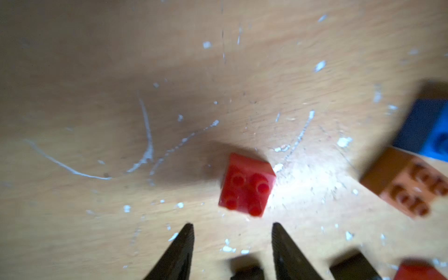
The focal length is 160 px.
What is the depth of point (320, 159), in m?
0.12
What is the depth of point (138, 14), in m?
0.10
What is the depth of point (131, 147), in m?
0.12
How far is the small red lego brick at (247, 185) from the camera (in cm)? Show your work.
Real span ≈ 3.2 cm
Edge pixels: (223, 179), (271, 192)
Span in the image = sqrt((271 - 223)^2 + (192 - 179)^2) = 50 px
Distance = focal length * real span / span in the image = 160 * 3.2 / 50 = 10.2 cm
